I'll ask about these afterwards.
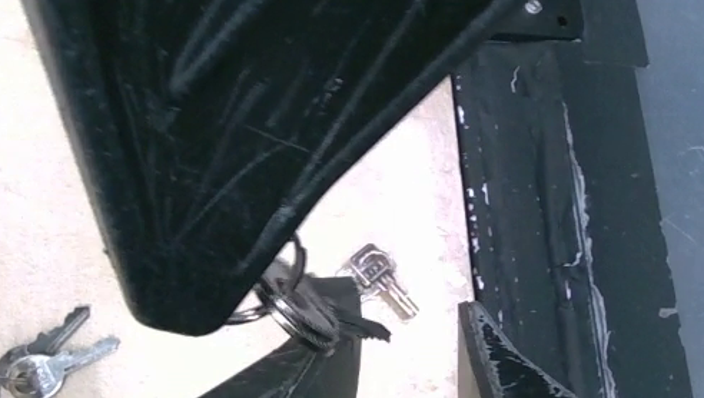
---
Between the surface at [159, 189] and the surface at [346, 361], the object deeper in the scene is the surface at [346, 361].
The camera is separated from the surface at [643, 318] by 0.304 m.
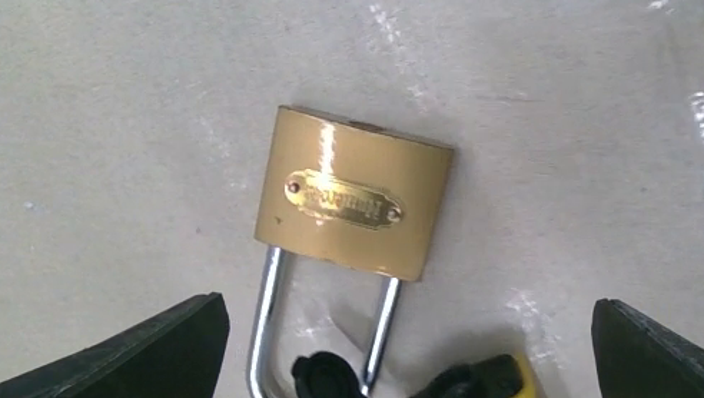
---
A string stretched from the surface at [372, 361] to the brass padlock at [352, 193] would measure 0.062 m.
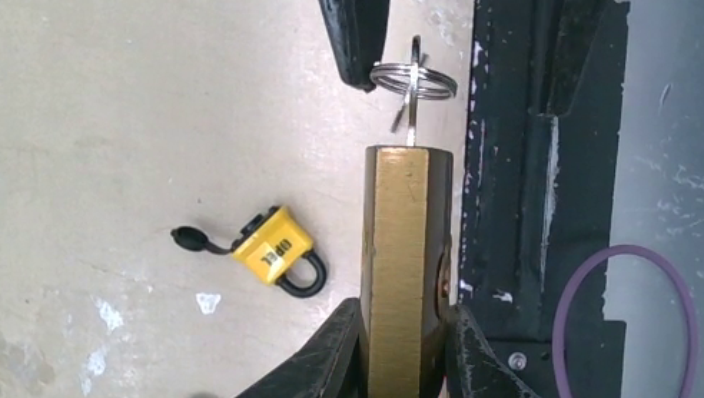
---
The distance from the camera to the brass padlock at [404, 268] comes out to 0.098 m.
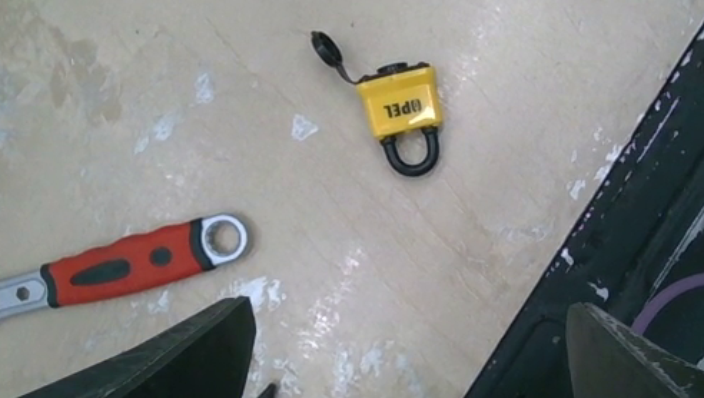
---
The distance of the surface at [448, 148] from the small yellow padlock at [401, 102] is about 0.046 m.
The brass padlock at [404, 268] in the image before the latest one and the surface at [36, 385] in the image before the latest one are 0.456 m apart.
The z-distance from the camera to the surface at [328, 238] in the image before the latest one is 0.453 m.
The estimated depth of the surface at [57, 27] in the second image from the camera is 0.220 m.
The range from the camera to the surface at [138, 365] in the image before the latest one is 0.466 m.
